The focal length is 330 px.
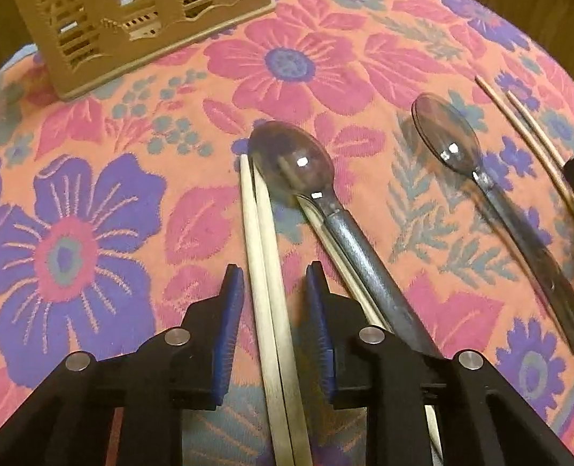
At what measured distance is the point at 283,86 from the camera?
17.9 cm

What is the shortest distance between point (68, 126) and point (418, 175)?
20.5 cm

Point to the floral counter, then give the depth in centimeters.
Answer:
[62,247], 13.2 centimeters

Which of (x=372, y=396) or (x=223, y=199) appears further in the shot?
(x=223, y=199)

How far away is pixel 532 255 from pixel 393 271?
84 mm

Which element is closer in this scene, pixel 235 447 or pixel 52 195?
pixel 235 447

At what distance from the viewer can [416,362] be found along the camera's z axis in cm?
7.2

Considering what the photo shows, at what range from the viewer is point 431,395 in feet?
0.23

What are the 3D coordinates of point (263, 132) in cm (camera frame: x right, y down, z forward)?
(-1.2, -5.0, 15.7)

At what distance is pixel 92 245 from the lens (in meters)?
0.13

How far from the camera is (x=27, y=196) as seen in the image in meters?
0.14

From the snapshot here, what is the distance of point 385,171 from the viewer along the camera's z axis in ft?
0.51

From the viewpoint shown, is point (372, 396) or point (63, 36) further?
point (63, 36)

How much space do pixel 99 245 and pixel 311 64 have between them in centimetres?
16.3

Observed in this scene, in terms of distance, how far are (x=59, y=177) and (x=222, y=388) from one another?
0.15 metres

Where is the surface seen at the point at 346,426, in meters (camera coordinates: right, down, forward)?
(0.023, 0.075, 0.110)

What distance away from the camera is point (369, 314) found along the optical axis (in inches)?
4.91

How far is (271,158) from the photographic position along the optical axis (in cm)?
14.8
